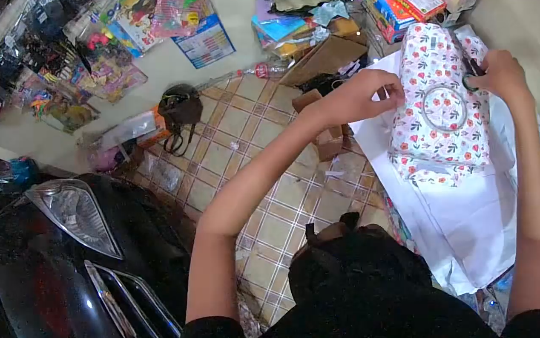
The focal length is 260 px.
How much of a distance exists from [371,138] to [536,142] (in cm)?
31.3

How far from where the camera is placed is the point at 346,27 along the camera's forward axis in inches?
38.96

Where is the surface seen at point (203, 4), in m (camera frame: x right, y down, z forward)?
(-0.322, -0.668, 0.927)

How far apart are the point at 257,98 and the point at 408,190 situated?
1.292 meters

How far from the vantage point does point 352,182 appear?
54.96 inches

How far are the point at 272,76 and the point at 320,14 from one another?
649 mm

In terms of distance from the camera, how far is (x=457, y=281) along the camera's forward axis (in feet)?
1.239

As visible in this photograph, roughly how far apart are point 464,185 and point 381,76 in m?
0.273

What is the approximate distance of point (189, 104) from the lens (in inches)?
63.43

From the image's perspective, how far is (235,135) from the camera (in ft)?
5.230

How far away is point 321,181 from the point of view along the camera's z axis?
1.416m

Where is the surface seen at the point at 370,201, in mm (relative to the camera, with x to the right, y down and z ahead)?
(546, 189, 1366)

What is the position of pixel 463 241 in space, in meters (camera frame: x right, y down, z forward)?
(0.338, 0.144, 0.365)

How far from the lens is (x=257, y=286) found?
1.393 meters

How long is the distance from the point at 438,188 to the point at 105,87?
5.174ft

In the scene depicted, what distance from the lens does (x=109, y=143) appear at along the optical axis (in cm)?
152.4

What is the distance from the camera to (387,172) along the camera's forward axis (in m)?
0.463

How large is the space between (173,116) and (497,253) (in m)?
1.697
